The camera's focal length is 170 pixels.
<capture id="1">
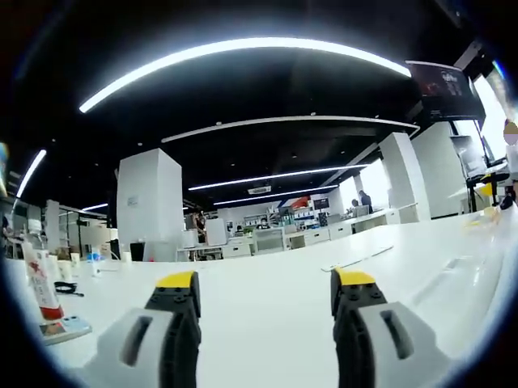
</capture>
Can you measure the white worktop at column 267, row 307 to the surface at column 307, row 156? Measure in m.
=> ~4.56 meters
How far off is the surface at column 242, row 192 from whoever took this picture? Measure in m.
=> ~5.18 meters
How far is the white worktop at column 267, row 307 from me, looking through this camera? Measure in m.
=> ~0.29 meters
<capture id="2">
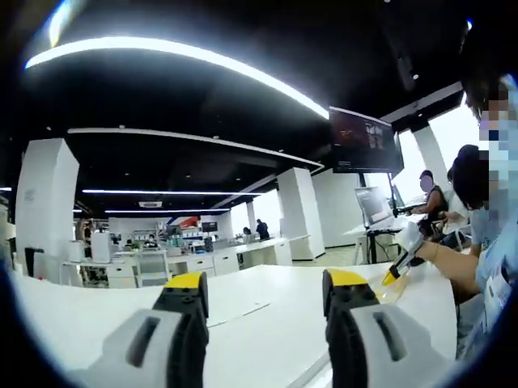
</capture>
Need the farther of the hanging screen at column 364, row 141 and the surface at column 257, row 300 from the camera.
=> the hanging screen at column 364, row 141
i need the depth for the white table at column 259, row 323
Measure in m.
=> ~0.37 meters
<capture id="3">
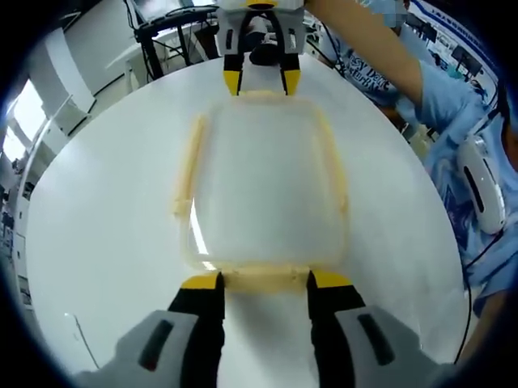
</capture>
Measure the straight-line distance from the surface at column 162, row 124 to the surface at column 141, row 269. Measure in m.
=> ~0.19 meters
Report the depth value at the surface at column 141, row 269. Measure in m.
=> ~0.12 meters
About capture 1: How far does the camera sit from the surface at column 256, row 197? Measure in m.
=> ~5.20 meters
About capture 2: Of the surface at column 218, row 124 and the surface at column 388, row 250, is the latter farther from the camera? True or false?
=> false
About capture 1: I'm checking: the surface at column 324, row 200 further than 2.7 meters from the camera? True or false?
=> true
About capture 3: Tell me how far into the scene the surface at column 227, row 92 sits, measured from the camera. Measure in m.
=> ~0.22 meters
